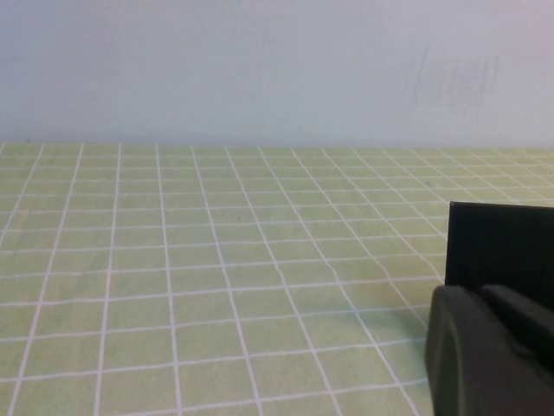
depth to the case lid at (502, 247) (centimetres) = 39.3
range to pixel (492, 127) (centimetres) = 86.4
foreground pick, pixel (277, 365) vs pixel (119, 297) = pixel (277, 365)
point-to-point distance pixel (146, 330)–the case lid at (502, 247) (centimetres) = 27.5
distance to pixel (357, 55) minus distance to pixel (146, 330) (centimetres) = 35.3
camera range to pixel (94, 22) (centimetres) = 65.4
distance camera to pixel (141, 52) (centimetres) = 68.6
